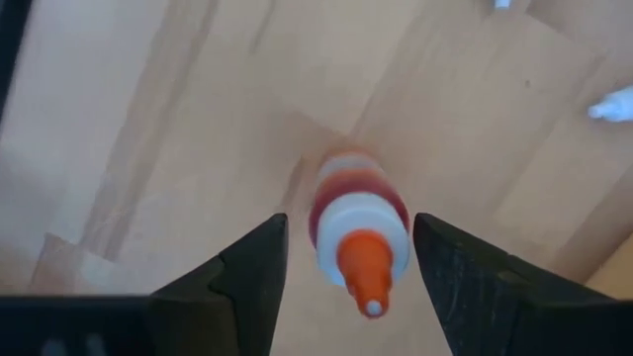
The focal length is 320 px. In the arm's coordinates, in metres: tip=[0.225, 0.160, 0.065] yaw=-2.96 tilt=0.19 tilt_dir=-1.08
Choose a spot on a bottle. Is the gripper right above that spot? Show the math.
Bottle: pixel (359, 216)
Where the gripper would land: (347, 232)
Error right in the picture ≈ 0.004 m
Error up in the picture ≈ 0.009 m
Picture right, in the arm's axes = (cos(yaw), sin(yaw)) = (cos(-2.96), sin(-2.96)) = (-0.984, -0.181)
Picture up, in the arm's axes = (-sin(yaw), cos(yaw)) = (0.181, -0.984)
Move = error right × picture right + error up × picture up = 0.004 × (-0.984, -0.181) + 0.009 × (0.181, -0.984) = (-0.002, -0.010) m
New position = tip + move = (0.225, 0.160) + (-0.002, -0.010) = (0.223, 0.150) m
Distance to move = √((-0.002)² + (-0.010)²) = 0.010 m
Lined up (within 0.02 m)? 0.010 < 0.02, so yes
